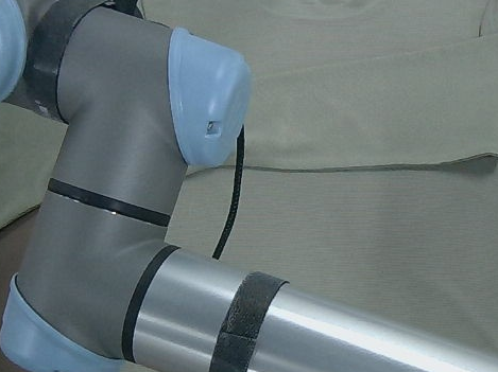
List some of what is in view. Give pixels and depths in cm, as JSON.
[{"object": "olive green long-sleeve shirt", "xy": [385, 161], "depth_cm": 88.8}]
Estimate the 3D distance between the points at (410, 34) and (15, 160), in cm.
51.3
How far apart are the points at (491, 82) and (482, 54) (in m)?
0.041
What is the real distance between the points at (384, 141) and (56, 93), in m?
0.507
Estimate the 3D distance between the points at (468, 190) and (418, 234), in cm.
8.4
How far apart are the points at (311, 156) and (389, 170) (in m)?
0.094
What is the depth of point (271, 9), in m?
0.966
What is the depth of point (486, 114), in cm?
89.4
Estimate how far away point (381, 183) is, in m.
0.883
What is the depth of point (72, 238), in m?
0.424
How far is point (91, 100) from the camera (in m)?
0.433
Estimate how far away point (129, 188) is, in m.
0.431
